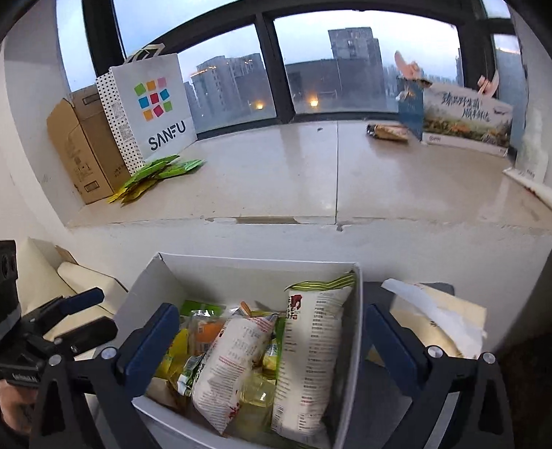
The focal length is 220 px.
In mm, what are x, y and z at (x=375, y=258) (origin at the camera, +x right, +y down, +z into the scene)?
(142, 46, 294)

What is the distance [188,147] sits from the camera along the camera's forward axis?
0.780 m

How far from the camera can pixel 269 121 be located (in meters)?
0.752

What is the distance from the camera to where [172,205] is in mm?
404

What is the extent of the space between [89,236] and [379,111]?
1024 mm

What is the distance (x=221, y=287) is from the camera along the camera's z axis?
1.019ft

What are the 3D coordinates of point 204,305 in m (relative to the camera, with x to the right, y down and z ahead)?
(-0.121, 0.136, 0.346)

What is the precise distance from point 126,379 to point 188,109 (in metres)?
0.925

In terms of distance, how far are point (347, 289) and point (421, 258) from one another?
0.521 feet

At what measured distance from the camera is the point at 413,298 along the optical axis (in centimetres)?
17.1

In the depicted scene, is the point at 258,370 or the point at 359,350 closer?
the point at 359,350

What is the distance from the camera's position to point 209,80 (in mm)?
710

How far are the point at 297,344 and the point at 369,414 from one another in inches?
5.76

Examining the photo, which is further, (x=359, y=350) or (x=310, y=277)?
(x=310, y=277)

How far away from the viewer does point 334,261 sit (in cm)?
31.6

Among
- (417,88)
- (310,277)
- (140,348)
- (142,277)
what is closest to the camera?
(140,348)

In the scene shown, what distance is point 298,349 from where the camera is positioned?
179mm

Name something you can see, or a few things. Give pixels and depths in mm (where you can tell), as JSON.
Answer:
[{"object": "white packets", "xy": [310, 349], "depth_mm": 174}, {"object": "SANFU paper bag", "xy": [150, 109], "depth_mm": 589}, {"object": "tissue pack", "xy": [437, 323]}, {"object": "clear yellow jelly cup", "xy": [254, 391]}]
